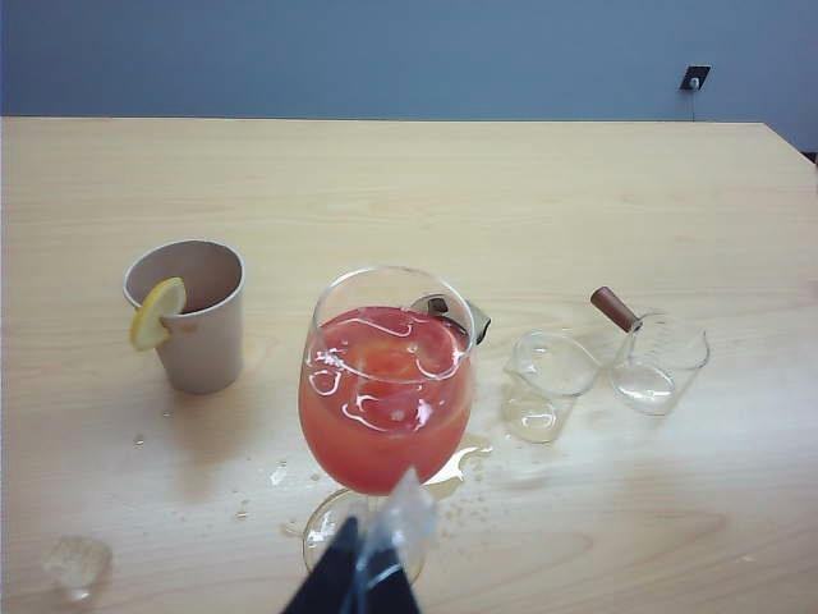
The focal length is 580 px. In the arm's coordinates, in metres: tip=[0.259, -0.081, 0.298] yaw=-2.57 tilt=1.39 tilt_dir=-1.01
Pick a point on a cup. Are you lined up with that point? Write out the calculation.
Cup: pixel (200, 357)
Spot straight below the gripper: below the image
Gap right in the image ~ -0.129 m
Gap up in the image ~ 0.235 m
Image right, in the arm's axes = (cos(yaw), sin(yaw)) = (cos(-2.57), sin(-2.57)) = (-0.841, -0.541)
Image up, in the arm's axes = (-sin(yaw), cos(yaw)) = (0.541, -0.841)
Move = gap right * image right + gap up * image up = -0.129 * (-0.841, -0.541) + 0.235 * (0.541, -0.841) = (0.236, -0.128) m
Target = tip + move = (0.259, -0.081) + (0.236, -0.128) = (0.495, -0.209) m
Distance to move = sqrt(0.236**2 + (-0.128)**2) = 0.268 m
Lined up (within 0.02 m)? 0.268 >= 0.02, so no
